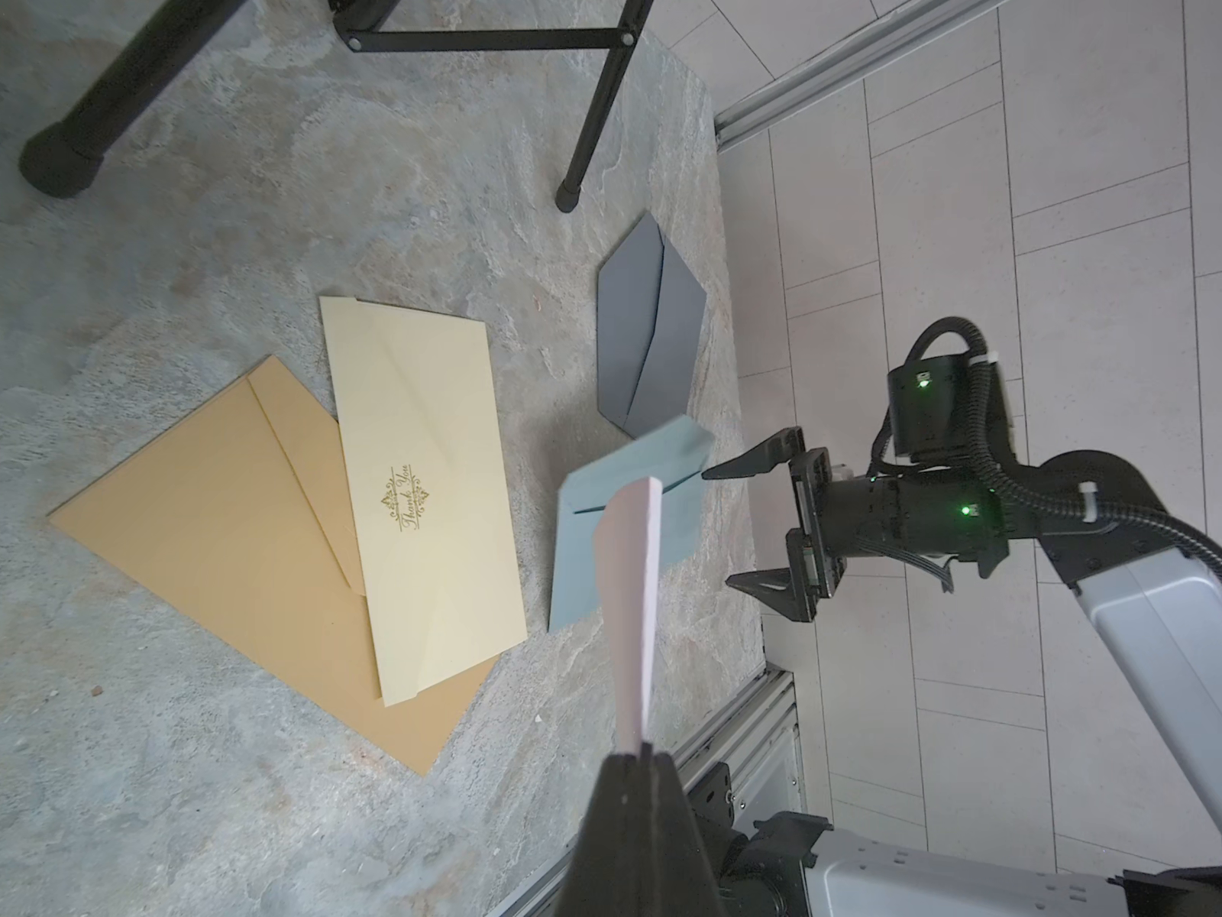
The width of the cream envelope located at column 412, row 361 is 10 centimeters.
From where the picture was taken, the cream envelope located at column 412, row 361 is about 32 centimeters away.
